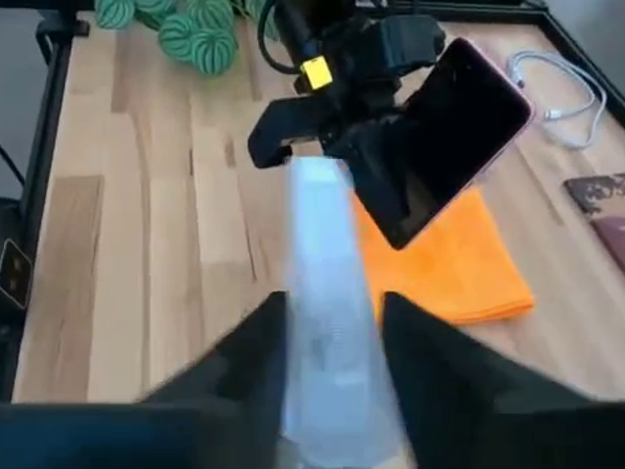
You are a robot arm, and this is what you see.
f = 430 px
- Tell me the x, y, z offset in centimeters from the gripper's fingertips to the phone, along camera axes x right, y down, z forward.
= [9.9, -9.9, 16.9]
